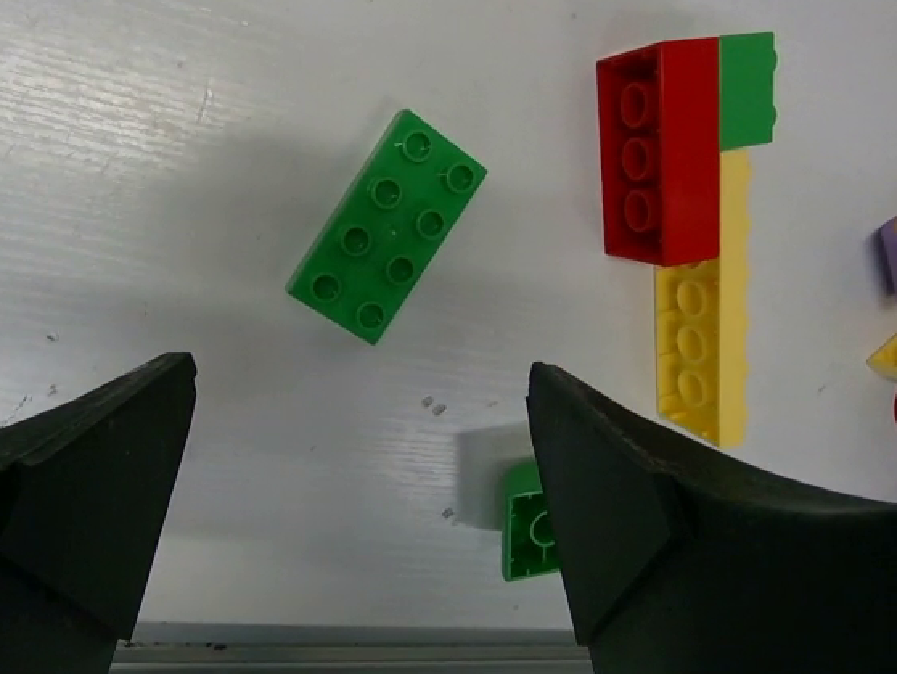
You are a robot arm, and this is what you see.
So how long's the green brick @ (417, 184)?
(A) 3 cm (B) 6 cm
B
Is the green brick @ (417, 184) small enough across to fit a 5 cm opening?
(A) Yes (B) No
A
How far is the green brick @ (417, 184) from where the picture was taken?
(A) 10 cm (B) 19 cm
B
